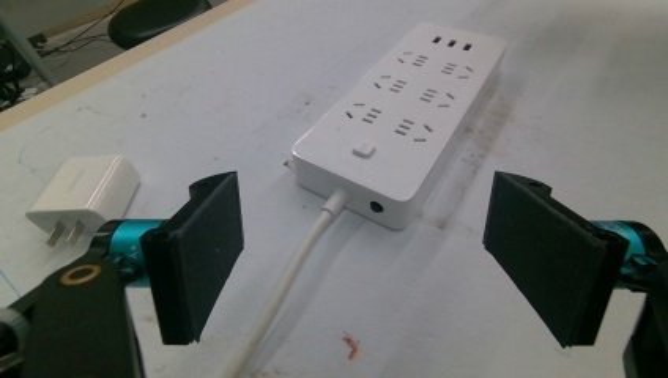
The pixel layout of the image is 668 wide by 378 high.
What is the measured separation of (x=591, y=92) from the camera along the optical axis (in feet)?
0.97

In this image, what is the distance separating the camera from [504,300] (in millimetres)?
183

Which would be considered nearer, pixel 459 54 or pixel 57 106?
pixel 459 54

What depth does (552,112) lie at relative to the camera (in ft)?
0.92

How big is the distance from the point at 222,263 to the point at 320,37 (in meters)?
0.35

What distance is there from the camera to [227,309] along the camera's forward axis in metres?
0.19

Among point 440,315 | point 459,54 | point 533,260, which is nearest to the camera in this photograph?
point 533,260

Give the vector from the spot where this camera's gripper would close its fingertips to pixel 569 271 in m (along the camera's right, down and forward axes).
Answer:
(0.041, 0.010, -0.041)

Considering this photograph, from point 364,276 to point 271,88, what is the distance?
0.21 metres

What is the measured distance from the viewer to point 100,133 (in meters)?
0.30

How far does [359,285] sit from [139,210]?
16.2 centimetres

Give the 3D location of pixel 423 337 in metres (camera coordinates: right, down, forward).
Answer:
(0.045, 0.076, 0.173)

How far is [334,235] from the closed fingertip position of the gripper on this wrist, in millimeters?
105

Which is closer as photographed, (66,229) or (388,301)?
(388,301)

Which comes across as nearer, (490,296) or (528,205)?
(528,205)

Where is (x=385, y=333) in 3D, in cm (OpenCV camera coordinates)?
(2.6, 7.4, 17.6)

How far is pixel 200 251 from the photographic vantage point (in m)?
0.08

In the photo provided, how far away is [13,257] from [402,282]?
246 mm

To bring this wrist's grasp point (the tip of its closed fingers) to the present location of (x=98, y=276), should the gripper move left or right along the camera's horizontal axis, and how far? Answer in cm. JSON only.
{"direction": "left", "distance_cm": 5.3}

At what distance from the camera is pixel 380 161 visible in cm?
21.4

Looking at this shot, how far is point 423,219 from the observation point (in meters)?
0.22

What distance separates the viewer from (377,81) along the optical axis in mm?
271

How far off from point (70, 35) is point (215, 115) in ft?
7.60

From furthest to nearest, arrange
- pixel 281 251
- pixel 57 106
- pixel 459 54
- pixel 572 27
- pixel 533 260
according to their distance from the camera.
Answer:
1. pixel 572 27
2. pixel 57 106
3. pixel 459 54
4. pixel 281 251
5. pixel 533 260

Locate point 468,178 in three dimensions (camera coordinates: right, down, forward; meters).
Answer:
(0.094, -0.007, 0.239)

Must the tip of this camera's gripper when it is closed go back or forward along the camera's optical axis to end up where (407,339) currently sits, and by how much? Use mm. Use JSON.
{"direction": "forward", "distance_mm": 60}

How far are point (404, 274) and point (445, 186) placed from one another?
0.07 metres
